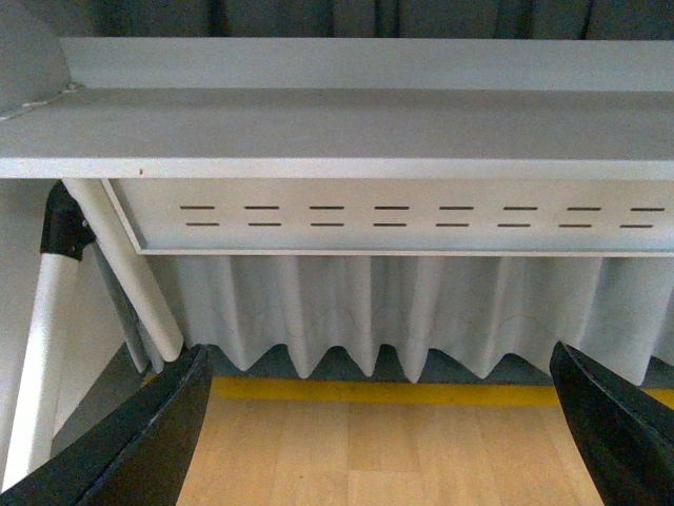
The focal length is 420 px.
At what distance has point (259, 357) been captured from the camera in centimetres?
81.8

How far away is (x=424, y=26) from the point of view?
0.511 meters

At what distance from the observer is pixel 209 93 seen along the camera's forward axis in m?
0.486

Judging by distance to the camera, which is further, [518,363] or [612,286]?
[518,363]

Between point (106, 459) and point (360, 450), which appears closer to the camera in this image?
point (106, 459)

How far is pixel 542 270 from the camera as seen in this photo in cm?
67.9

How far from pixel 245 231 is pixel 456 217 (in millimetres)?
272

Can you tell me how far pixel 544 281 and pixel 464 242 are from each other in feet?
0.762

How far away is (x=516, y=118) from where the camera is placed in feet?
1.467

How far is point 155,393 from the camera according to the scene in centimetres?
8.0

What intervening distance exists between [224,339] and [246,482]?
0.242 meters

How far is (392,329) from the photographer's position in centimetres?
76.9

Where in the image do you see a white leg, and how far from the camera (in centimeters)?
[126,273], 55.2 centimeters

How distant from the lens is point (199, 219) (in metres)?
0.549

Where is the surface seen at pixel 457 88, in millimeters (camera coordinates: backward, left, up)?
(-472, -136, 193)

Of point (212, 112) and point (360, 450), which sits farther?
point (360, 450)

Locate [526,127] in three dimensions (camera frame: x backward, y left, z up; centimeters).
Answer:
(-43.2, -19.6, 13.7)

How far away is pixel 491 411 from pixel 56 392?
0.676 meters
